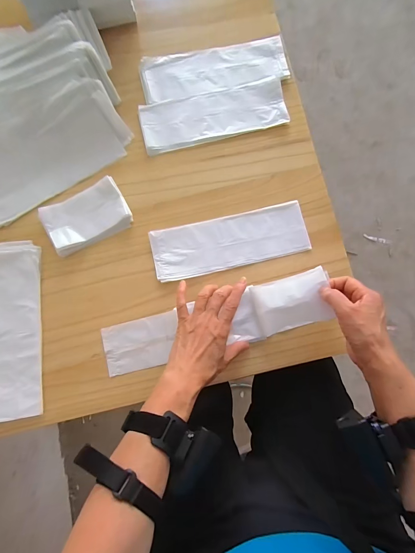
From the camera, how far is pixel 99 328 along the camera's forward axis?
0.444 metres

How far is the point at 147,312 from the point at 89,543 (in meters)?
0.283

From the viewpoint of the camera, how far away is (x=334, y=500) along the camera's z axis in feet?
1.250

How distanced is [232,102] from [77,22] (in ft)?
0.871

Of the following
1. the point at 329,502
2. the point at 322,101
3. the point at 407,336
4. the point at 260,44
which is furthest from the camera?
the point at 322,101

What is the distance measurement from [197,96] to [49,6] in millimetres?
252

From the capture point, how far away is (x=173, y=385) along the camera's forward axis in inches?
12.90

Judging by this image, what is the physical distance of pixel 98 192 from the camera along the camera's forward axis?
45.1 centimetres

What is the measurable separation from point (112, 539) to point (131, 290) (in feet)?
0.992

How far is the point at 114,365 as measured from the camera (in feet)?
1.416

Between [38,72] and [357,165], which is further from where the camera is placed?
[357,165]

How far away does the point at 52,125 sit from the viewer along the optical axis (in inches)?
17.25

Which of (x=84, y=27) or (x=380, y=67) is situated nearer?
(x=84, y=27)

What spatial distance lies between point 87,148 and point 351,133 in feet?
3.001

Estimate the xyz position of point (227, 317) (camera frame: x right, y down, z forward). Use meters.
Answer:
(0.027, 0.055, 0.379)

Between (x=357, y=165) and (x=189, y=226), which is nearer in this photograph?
(x=189, y=226)

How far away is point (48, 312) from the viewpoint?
43.7cm

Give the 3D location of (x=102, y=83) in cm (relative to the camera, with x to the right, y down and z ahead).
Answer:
(-16.3, -30.1, 44.2)

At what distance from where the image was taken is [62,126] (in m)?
0.442

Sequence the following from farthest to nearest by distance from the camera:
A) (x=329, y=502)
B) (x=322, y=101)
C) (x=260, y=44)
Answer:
(x=322, y=101)
(x=260, y=44)
(x=329, y=502)

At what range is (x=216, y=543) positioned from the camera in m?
0.335

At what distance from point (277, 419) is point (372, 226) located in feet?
2.486

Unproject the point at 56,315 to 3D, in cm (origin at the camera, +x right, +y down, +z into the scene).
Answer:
(-23.1, 6.0, 43.6)
